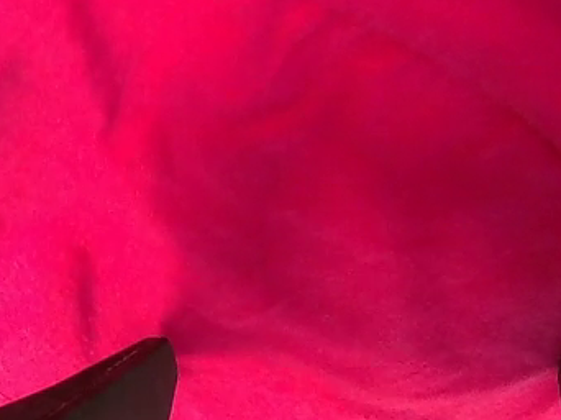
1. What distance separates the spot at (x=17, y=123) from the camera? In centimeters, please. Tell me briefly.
In this image, the depth of the spot at (x=17, y=123) is roughly 13.7 centimeters.
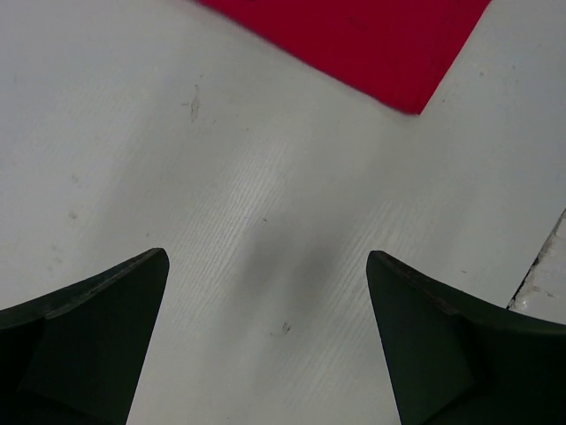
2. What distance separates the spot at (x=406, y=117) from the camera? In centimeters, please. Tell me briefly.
In this image, the depth of the spot at (x=406, y=117) is roughly 26.2 centimeters.
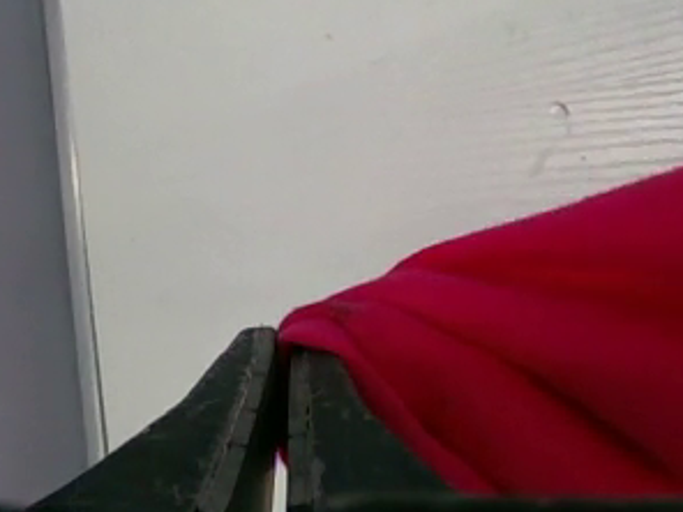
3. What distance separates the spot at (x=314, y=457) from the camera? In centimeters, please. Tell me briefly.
In this image, the depth of the spot at (x=314, y=457) is roughly 9.0 centimeters.
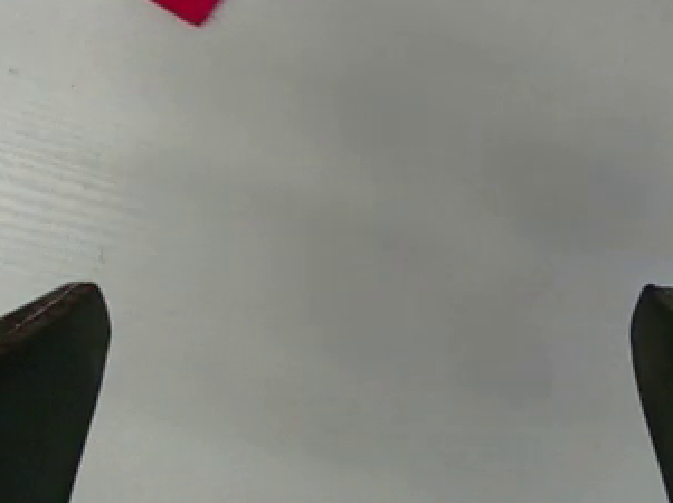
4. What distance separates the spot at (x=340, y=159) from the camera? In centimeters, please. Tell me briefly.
In this image, the depth of the spot at (x=340, y=159) is roughly 25.4 centimeters.
